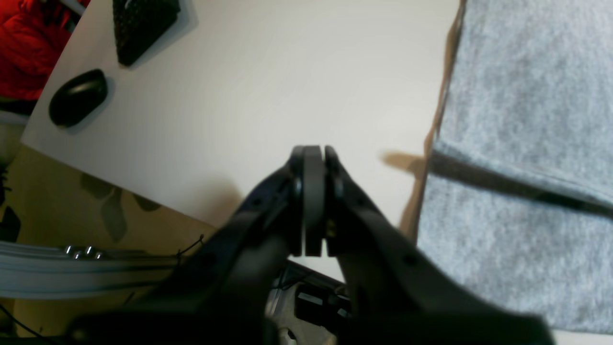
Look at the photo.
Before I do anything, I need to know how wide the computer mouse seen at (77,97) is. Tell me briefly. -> Roughly 63 mm.
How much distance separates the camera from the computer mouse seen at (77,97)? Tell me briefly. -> I'd say 408 mm.
